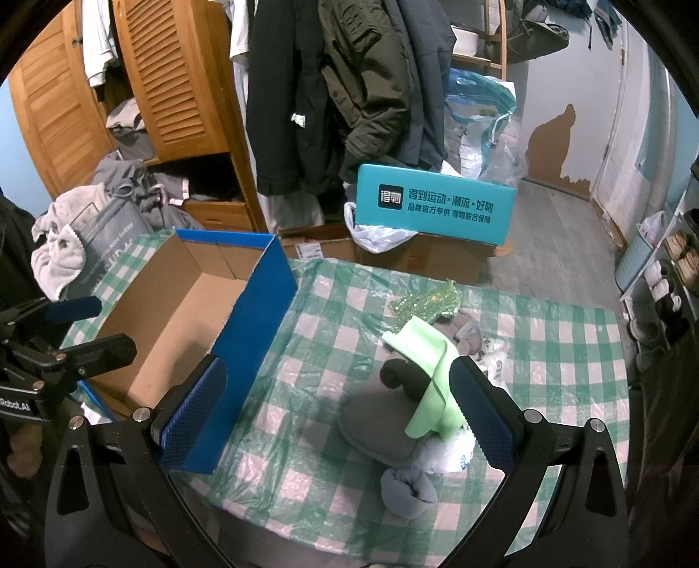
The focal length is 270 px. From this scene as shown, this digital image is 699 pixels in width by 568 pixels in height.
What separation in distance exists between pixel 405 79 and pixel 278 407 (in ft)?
1.863

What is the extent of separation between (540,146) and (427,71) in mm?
1294

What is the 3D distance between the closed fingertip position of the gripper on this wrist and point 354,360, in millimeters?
228

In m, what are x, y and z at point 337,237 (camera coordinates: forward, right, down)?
(0.834, -0.002, -0.140)

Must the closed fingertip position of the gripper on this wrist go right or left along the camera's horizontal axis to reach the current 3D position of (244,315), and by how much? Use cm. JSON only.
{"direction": "left", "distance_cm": 10.7}

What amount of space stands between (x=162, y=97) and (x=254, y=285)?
0.825 m

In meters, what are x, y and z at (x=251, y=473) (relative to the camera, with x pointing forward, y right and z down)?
(0.246, -0.101, 0.223)

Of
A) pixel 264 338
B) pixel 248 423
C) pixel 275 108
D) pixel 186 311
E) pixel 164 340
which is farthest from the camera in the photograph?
pixel 275 108

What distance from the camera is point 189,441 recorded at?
0.224 feet

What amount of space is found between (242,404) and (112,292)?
474 mm

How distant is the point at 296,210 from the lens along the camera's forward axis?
34.86 inches

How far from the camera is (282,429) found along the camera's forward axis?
0.285 metres

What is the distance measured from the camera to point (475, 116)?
0.417 m

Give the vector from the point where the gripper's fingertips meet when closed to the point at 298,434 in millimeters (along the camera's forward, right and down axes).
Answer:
(155, -49, 144)

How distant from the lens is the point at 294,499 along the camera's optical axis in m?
0.228

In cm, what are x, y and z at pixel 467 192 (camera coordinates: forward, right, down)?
(48.7, 26.5, -18.5)

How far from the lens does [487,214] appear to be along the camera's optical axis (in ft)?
1.632

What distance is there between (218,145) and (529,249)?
4.054ft

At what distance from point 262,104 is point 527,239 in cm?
112.8

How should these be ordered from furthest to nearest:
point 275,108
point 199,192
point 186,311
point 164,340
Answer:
point 199,192, point 275,108, point 186,311, point 164,340

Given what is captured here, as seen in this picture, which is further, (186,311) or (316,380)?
(186,311)

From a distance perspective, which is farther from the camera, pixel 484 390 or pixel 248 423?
pixel 248 423

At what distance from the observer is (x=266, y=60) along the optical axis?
17.25 inches

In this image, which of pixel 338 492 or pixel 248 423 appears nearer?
pixel 338 492

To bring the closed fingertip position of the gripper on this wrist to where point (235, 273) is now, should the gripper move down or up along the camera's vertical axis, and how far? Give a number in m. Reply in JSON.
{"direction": "up", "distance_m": 0.052}

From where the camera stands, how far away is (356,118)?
0.559 metres

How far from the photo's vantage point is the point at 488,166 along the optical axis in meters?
0.483
